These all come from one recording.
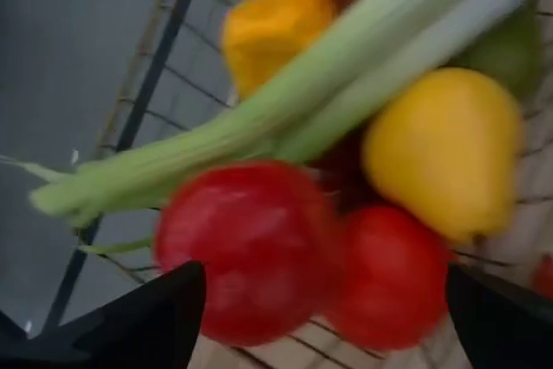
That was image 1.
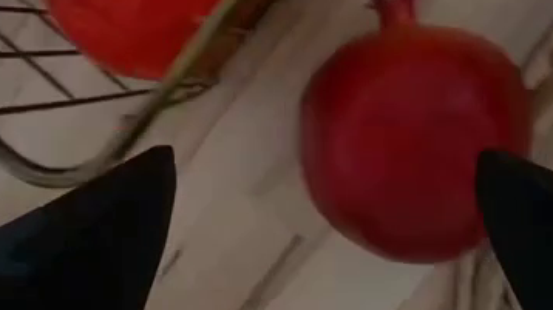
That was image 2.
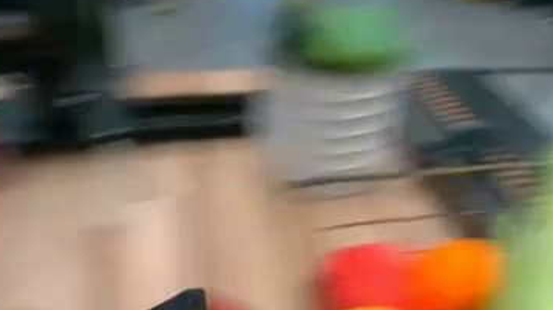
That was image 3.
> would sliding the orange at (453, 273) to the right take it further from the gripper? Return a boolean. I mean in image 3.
true
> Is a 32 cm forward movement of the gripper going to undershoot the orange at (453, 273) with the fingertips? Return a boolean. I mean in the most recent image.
false
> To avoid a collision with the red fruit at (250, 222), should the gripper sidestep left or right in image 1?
right
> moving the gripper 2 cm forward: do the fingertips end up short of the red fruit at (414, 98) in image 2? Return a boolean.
true
